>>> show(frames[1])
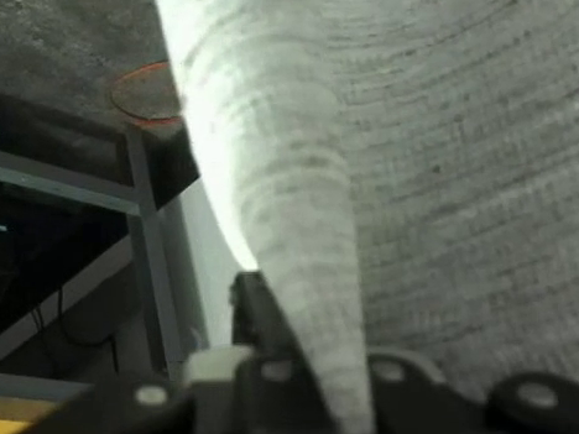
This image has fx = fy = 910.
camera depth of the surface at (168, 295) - 2.2 meters.
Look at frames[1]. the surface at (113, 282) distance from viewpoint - 2.3 meters.
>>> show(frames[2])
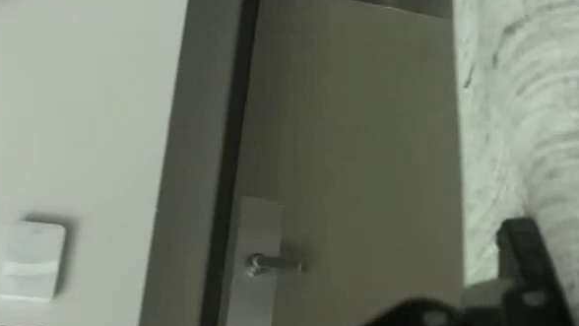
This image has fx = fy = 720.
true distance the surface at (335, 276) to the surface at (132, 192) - 0.6 meters.
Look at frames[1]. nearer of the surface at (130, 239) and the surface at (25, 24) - The surface at (25, 24).
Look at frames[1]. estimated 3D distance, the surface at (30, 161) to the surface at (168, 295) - 0.5 meters.
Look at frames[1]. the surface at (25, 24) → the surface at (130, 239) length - 0.6 meters.
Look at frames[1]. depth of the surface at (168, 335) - 2.1 meters.
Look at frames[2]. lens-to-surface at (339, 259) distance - 1.8 meters.
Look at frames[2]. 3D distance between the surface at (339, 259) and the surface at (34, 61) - 0.8 meters.
